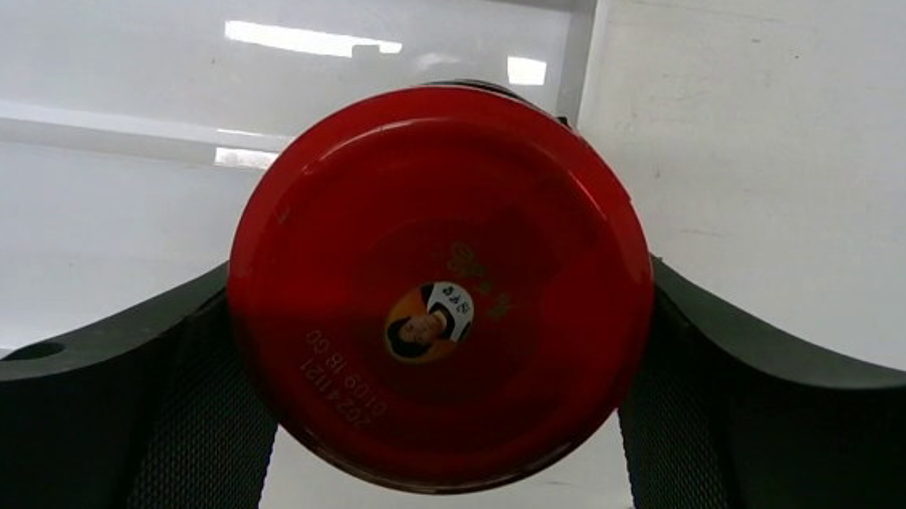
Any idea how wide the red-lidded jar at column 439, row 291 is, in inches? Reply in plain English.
The red-lidded jar at column 439, row 291 is roughly 2.5 inches across.
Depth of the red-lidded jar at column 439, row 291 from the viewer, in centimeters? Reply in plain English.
From where the picture was taken, the red-lidded jar at column 439, row 291 is about 9.5 centimeters away.
